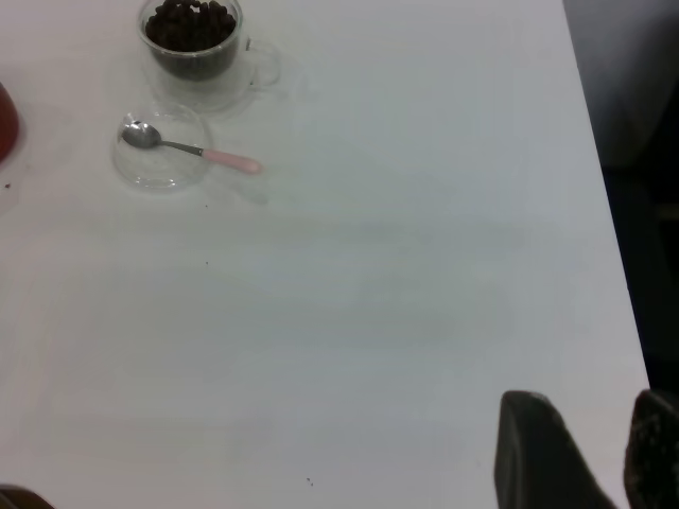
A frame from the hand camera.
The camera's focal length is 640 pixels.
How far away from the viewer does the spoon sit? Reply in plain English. The camera depth at the spoon is 559 mm.
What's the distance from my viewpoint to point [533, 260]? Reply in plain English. Measured from the camera, point [533, 260] is 526 mm away.
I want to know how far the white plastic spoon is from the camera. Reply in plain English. I don't see the white plastic spoon anywhere in the frame.
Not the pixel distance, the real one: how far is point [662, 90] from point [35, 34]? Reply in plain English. The Euclidean distance from point [662, 90] to point [35, 34] measures 854 mm.
